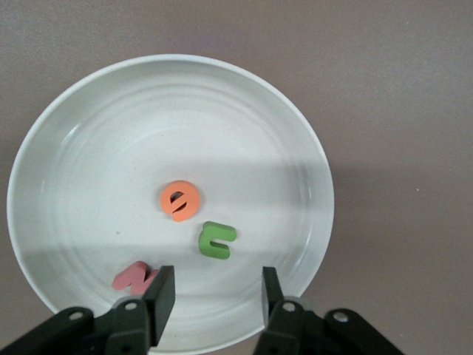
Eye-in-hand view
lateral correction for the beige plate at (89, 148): Left 82 mm
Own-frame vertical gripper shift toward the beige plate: Up
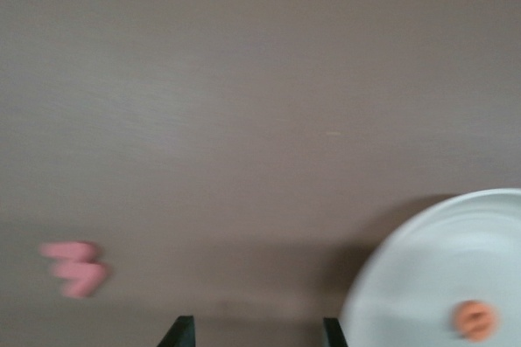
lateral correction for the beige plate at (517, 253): Right 170 mm
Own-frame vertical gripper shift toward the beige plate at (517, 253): Up
